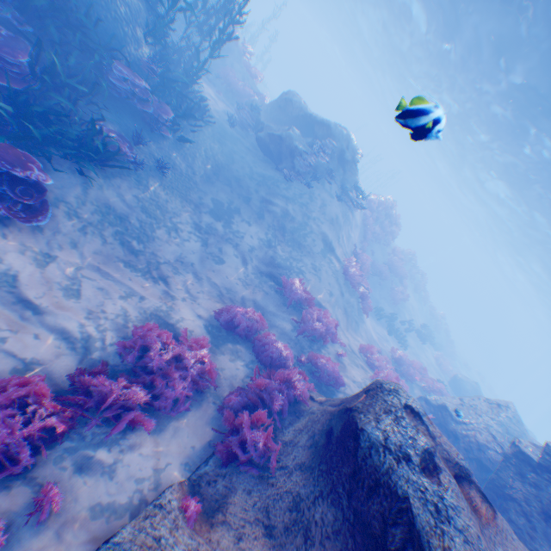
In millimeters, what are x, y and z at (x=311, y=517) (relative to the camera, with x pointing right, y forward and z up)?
(559, 4312, -3794)

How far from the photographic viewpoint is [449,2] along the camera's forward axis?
15359 millimetres

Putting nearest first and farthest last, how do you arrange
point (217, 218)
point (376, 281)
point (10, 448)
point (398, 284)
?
point (10, 448), point (217, 218), point (376, 281), point (398, 284)

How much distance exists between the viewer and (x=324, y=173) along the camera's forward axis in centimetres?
1520

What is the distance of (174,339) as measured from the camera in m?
6.82

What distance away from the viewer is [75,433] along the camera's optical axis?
14.4 feet

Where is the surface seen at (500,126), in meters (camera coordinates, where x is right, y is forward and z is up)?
(15.69, 19.20, 10.35)

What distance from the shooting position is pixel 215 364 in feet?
21.7

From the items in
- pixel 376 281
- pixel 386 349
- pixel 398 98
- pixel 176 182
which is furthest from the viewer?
pixel 398 98

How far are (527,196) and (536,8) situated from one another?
1602 cm

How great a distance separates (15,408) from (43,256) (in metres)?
3.18

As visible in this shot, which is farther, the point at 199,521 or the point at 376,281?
the point at 376,281

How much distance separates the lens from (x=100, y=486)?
4.05 meters

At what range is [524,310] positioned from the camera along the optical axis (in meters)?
58.5

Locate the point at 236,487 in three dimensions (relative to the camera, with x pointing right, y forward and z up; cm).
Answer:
(-69, 482, -372)

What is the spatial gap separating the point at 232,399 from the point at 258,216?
795cm

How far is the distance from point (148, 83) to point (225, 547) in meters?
13.1

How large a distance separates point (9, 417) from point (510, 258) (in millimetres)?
53535

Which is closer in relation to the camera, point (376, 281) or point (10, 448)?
point (10, 448)

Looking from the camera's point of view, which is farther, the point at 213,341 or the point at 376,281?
the point at 376,281

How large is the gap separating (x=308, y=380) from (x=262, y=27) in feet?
121

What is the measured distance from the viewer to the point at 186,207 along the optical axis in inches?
381

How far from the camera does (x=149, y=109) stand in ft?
30.6
